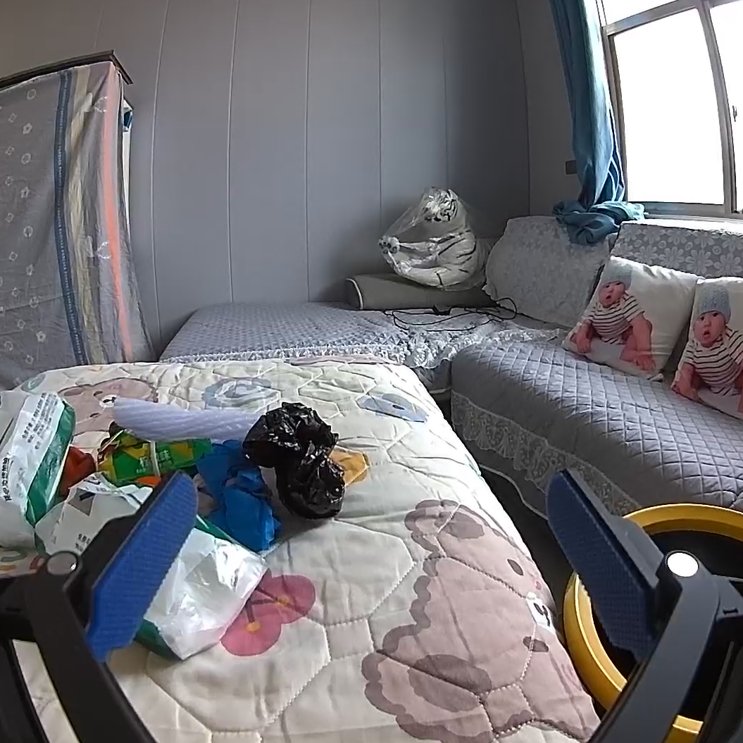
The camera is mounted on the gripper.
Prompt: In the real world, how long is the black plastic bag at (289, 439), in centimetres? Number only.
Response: 9.3

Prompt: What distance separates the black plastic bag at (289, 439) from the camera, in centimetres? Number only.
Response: 31.6

